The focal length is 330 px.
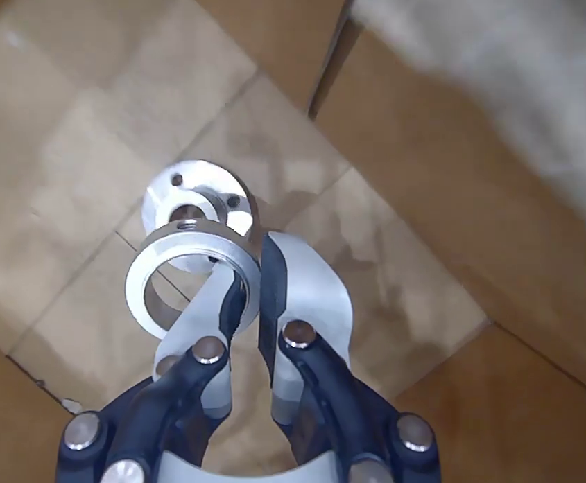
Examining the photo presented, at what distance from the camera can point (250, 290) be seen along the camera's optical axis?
116mm

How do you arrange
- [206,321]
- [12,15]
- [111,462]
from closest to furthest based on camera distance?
1. [111,462]
2. [206,321]
3. [12,15]

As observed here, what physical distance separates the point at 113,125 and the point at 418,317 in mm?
193

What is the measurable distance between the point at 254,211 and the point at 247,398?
0.362 ft

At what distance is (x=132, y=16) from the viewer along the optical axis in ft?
0.518

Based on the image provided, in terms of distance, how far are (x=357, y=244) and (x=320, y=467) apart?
0.126m

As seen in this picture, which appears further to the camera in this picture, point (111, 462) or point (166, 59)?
point (166, 59)

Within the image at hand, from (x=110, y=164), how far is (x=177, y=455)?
15.0cm

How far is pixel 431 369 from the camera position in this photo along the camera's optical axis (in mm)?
195

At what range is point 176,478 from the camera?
6.2 centimetres

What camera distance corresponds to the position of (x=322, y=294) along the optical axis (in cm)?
9.4

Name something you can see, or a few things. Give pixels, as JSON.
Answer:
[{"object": "silver metal ring", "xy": [190, 236]}]

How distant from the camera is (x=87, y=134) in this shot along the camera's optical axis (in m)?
0.167

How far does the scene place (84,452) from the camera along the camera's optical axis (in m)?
0.065

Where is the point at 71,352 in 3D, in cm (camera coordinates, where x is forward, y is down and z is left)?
(18.9, 6.9, 13.3)

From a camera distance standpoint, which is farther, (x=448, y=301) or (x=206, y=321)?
(x=448, y=301)

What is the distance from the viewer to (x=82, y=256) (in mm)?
179

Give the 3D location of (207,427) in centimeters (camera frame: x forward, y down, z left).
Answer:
(7.7, 4.5, 2.1)
